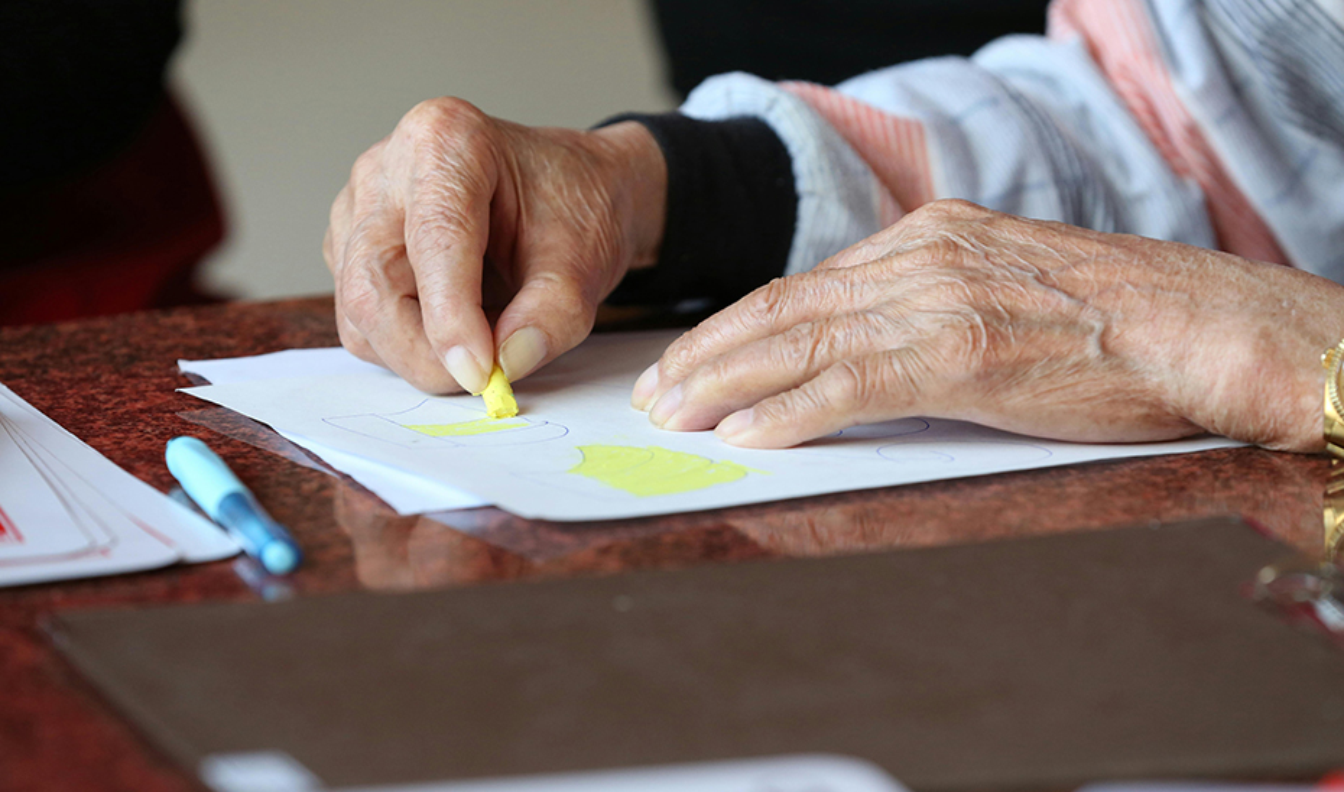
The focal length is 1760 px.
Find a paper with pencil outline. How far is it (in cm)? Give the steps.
Position in the image: (625, 427)
Opposite edges: (191, 390), (1224, 441)
Apparent span = √((1224 - 191)² + (441 - 390)²) = 1034 px
Real span ≈ 30.8 cm
Depth = focal length × real span / apparent span = 1760 × 30.8 / 1034 = 52.4 cm
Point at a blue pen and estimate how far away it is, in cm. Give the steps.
Position in the image: (230, 505)
Opposite edges: (169, 441), (294, 568)
Apparent span = √((294 - 169)² + (568 - 441)²) = 178 px
Real span ≈ 4.6 cm
Depth = focal length × real span / apparent span = 1760 × 4.6 / 178 = 45.5 cm
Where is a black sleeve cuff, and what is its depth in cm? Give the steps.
Position in the image: (717, 211)
Opposite edges: (694, 299), (740, 119)
Apparent span = √((740 - 694)² + (299 - 119)²) = 186 px
Real span ≈ 7.4 cm
Depth = focal length × real span / apparent span = 1760 × 7.4 / 186 = 70.0 cm
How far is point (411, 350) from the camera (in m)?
0.58
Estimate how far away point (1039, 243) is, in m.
0.57
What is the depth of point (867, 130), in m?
0.71
